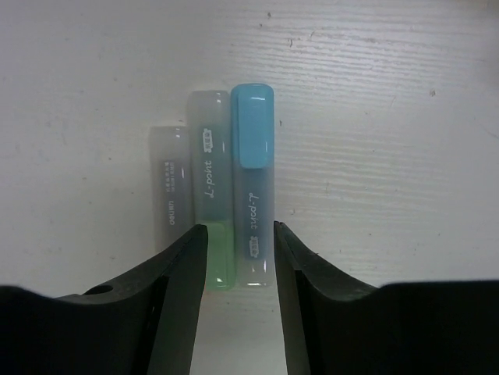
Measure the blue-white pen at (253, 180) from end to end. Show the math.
Actual span ≈ 12.0 cm
Edges: (251, 83), (257, 286)
Span in the image = sqrt((257 - 251)^2 + (286 - 83)^2) = 203 px
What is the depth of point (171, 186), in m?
0.176
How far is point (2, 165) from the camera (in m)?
0.190
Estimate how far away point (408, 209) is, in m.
0.186
